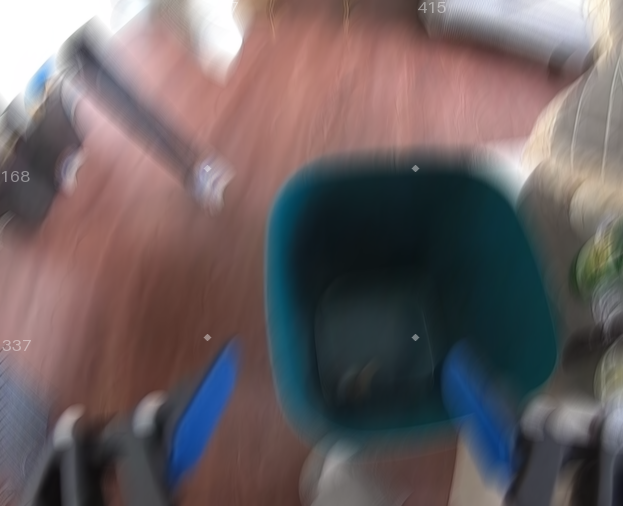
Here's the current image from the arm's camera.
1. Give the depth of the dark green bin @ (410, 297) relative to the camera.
Around 19.2 in.
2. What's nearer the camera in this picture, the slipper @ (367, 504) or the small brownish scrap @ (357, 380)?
The slipper is closest.
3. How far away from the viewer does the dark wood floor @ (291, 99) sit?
I'd estimate 28.3 in.
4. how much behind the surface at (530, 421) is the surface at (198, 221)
Estimated 20.9 in.
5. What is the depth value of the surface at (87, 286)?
The depth is 21.7 in.
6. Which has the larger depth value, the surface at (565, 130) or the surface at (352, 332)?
The surface at (352, 332), it's more distant.
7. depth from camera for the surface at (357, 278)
Somewhere near 19.0 in.
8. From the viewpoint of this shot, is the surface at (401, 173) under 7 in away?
No.
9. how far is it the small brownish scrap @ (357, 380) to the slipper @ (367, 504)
Looks like 7.5 in.
